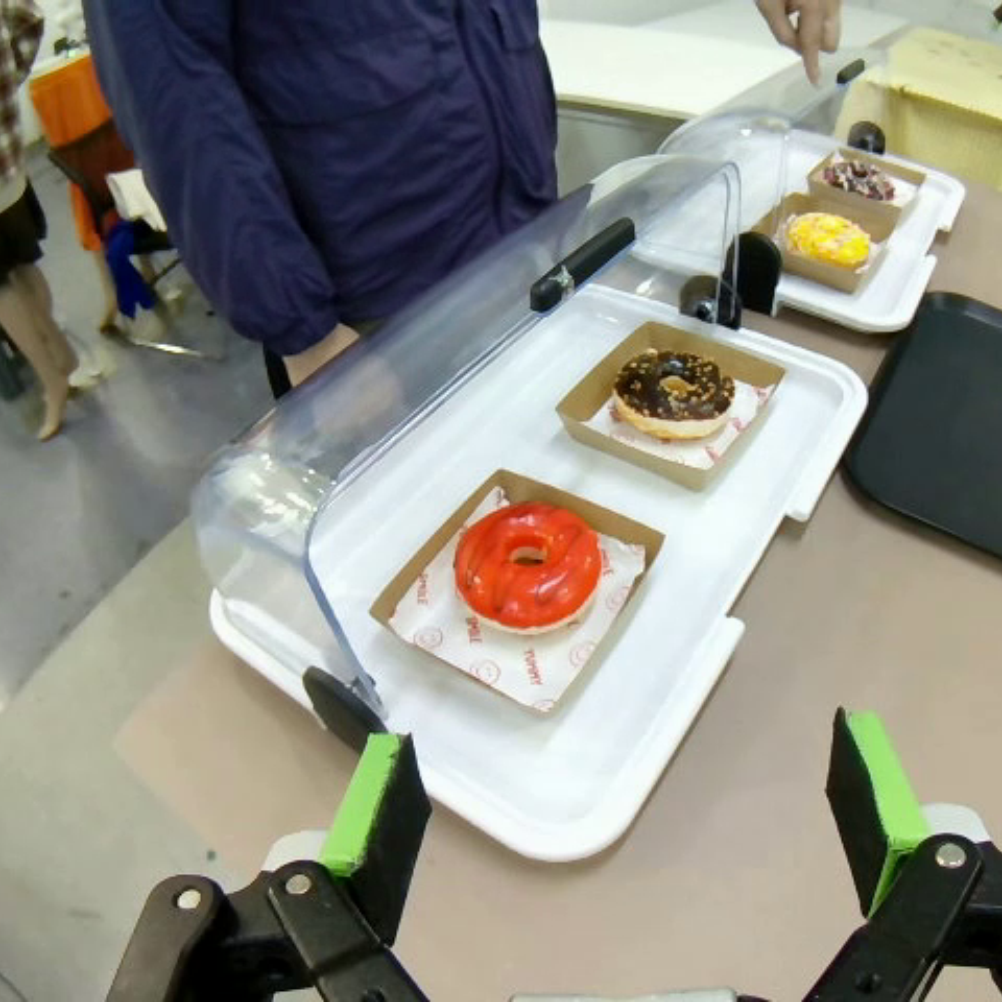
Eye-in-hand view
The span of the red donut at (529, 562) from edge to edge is 3 inches.
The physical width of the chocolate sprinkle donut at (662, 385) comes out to 4 inches.
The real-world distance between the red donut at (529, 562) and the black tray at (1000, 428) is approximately 17 inches.
